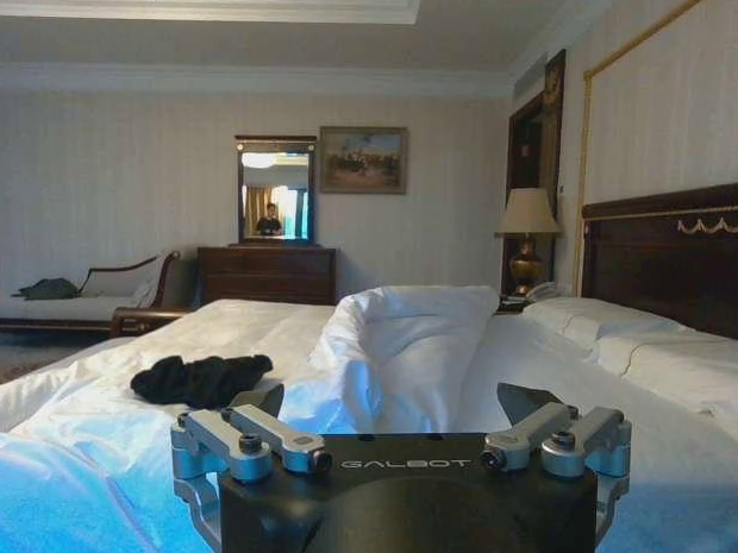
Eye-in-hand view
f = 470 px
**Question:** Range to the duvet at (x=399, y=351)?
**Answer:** 117 centimeters.

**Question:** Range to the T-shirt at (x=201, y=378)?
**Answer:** 105 centimeters.

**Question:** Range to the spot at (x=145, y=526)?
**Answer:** 80 centimeters.

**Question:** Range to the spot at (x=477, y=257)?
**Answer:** 442 centimeters.

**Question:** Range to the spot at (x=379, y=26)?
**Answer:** 338 centimeters.

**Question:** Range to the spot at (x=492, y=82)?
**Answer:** 428 centimeters.

